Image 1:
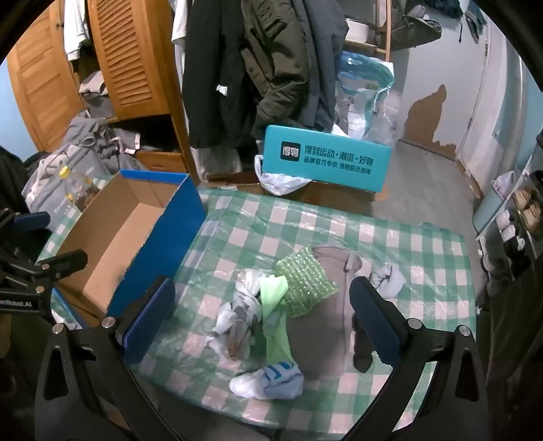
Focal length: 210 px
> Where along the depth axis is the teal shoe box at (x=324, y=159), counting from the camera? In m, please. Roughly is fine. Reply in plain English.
Looking through the camera, the teal shoe box at (x=324, y=159) is about 0.52m away.
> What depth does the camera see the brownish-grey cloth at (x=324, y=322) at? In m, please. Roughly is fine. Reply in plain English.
From the look of it, the brownish-grey cloth at (x=324, y=322) is 0.27m from the camera.
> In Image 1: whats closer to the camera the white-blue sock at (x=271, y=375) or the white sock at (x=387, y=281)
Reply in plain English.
From the camera's viewpoint, the closer of the white-blue sock at (x=271, y=375) and the white sock at (x=387, y=281) is the white-blue sock.
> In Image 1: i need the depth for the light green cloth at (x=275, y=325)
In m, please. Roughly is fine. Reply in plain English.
The range from the camera to the light green cloth at (x=275, y=325) is 0.28m.
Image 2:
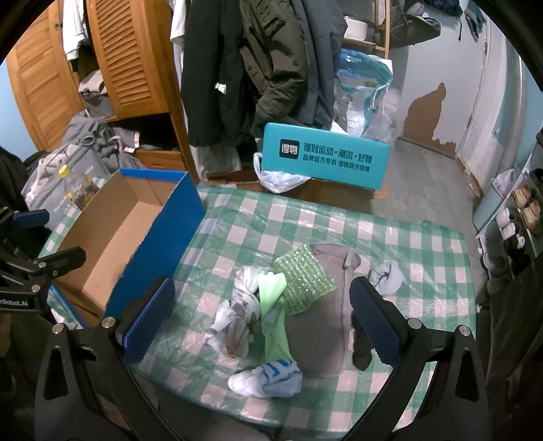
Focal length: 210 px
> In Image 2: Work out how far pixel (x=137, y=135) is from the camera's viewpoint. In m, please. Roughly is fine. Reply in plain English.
The camera's distance to pixel (x=137, y=135) comes out to 0.93m.
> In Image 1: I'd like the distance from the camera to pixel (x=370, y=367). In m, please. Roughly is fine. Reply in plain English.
Measured from the camera, pixel (x=370, y=367) is 0.23m away.
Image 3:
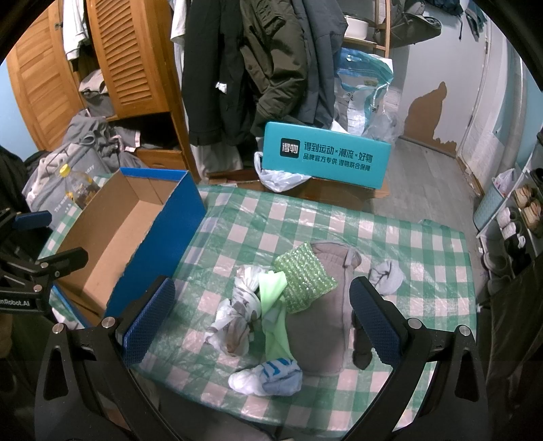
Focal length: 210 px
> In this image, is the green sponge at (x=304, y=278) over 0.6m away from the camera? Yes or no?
No.
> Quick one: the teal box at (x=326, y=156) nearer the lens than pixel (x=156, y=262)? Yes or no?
No.
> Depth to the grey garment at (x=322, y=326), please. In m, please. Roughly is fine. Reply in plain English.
The estimated depth of the grey garment at (x=322, y=326) from the camera is 0.26m.
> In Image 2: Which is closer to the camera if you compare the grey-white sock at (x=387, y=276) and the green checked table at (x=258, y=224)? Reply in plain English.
Of the green checked table at (x=258, y=224) and the grey-white sock at (x=387, y=276), the one nearer the lens is the grey-white sock.
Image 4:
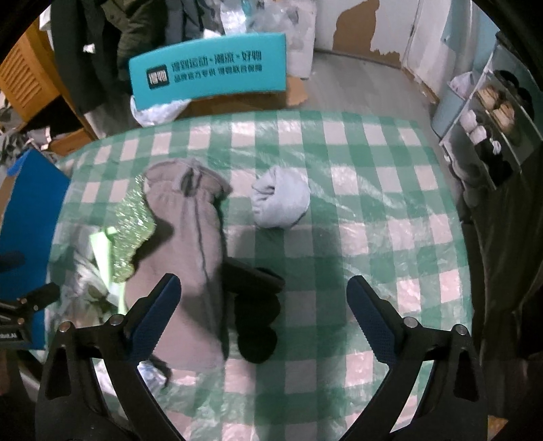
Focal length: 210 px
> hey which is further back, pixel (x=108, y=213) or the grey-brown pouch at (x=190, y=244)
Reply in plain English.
Out of pixel (x=108, y=213) and the grey-brown pouch at (x=190, y=244), the one further from the camera is pixel (x=108, y=213).
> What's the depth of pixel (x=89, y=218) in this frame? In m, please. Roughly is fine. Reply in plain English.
In this image, the depth of pixel (x=89, y=218) is roughly 0.23m.
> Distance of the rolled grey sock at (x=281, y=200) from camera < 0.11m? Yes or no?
No.
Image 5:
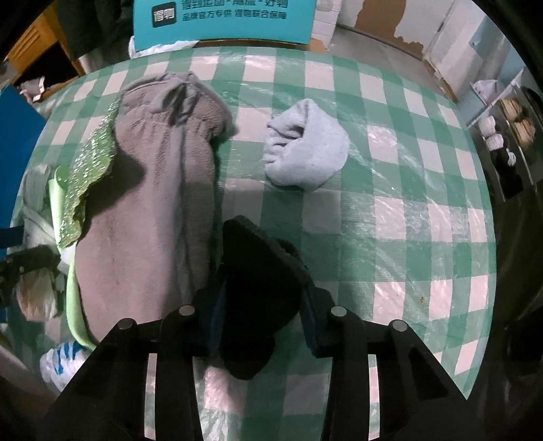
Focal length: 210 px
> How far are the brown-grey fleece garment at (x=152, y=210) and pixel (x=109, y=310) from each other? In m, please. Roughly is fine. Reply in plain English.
A straight line from the brown-grey fleece garment at (x=152, y=210) to pixel (x=109, y=310) would be 0.07m long.
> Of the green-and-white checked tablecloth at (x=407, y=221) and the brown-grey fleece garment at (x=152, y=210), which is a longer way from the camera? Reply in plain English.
Between the brown-grey fleece garment at (x=152, y=210) and the green-and-white checked tablecloth at (x=407, y=221), the one that lies farther from the camera is the green-and-white checked tablecloth.
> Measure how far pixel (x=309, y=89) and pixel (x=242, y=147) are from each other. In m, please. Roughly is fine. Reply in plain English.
Going straight from pixel (x=309, y=89) to pixel (x=242, y=147) covers 0.09m.
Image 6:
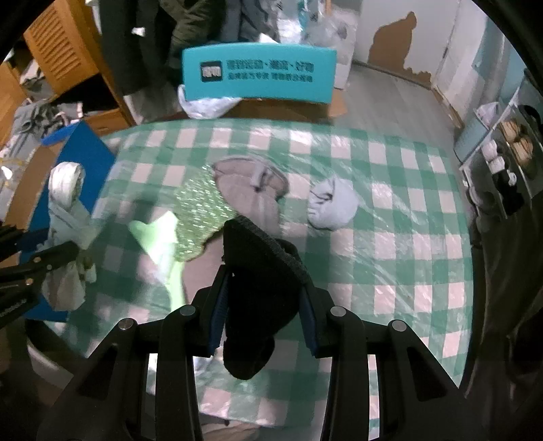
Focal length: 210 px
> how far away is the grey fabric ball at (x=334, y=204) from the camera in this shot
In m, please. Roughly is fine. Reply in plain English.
The grey fabric ball at (x=334, y=204) sits 0.22m from the camera.
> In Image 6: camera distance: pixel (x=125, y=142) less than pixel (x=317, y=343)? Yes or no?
No.
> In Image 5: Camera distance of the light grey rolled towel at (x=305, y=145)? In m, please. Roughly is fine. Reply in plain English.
The camera sees the light grey rolled towel at (x=305, y=145) at a depth of 0.12m.
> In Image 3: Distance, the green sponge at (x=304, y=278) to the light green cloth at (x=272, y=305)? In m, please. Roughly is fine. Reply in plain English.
The green sponge at (x=304, y=278) and the light green cloth at (x=272, y=305) sit about 0.06m from each other.
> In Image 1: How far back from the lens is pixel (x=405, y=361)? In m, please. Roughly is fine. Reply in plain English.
From where the picture was taken, pixel (x=405, y=361) is about 0.04m away.
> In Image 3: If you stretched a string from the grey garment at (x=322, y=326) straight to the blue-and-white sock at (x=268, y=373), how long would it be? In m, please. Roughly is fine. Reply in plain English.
The grey garment at (x=322, y=326) and the blue-and-white sock at (x=268, y=373) sit about 0.10m from each other.
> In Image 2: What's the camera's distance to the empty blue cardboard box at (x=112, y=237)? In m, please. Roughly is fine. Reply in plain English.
The estimated depth of the empty blue cardboard box at (x=112, y=237) from the camera is 0.41m.
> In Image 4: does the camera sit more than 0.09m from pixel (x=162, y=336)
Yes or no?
Yes.
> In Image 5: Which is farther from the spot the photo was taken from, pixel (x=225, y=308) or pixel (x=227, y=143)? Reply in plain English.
Of the pair pixel (x=225, y=308) and pixel (x=227, y=143), the one farther out is pixel (x=227, y=143).
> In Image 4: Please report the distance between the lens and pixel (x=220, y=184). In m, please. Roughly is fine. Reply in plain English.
Measured from the camera, pixel (x=220, y=184) is 0.21m away.
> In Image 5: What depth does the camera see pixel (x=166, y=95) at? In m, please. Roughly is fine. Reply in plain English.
Pixel (x=166, y=95) has a depth from the camera of 0.09m.
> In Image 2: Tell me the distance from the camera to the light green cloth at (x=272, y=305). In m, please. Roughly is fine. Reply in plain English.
The photo places the light green cloth at (x=272, y=305) at a depth of 0.29m.
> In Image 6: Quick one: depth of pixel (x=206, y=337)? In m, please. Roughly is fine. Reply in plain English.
Pixel (x=206, y=337) sits 0.06m from the camera.
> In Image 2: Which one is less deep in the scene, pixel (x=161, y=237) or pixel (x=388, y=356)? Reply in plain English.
Between pixel (x=161, y=237) and pixel (x=388, y=356), the one closer to the camera is pixel (x=388, y=356).
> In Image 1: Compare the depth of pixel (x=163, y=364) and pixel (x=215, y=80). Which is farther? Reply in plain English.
Checking pixel (x=163, y=364) against pixel (x=215, y=80), the farther from the camera turns out to be pixel (x=215, y=80).
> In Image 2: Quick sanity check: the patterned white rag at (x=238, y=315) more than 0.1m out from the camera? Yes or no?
Yes.
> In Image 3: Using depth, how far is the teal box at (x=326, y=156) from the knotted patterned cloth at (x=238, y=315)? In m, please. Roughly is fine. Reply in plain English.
The teal box at (x=326, y=156) and the knotted patterned cloth at (x=238, y=315) sit about 0.44m from each other.
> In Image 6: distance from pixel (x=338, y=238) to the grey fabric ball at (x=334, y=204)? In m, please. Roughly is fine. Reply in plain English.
The grey fabric ball at (x=334, y=204) lies at a distance from pixel (x=338, y=238) of about 0.05m.
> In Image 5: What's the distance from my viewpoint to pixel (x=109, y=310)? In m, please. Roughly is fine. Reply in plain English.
Pixel (x=109, y=310) sits 0.10m from the camera.
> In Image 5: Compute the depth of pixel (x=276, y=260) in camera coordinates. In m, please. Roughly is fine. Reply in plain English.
Pixel (x=276, y=260) lies at roughly 0.10m from the camera.
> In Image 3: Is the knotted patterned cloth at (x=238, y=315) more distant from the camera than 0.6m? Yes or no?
No.
